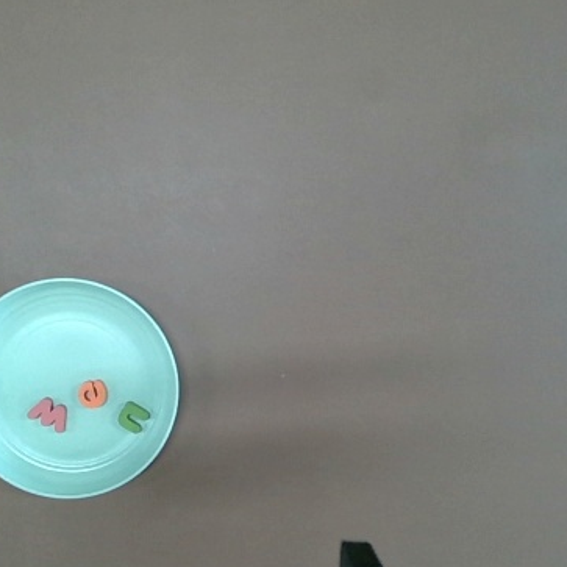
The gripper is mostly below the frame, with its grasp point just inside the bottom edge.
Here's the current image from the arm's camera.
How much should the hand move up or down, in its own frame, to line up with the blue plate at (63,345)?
up 0.3 centimeters
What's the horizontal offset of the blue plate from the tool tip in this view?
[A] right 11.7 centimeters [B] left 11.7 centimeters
B
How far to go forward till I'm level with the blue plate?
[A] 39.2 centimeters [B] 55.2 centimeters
A
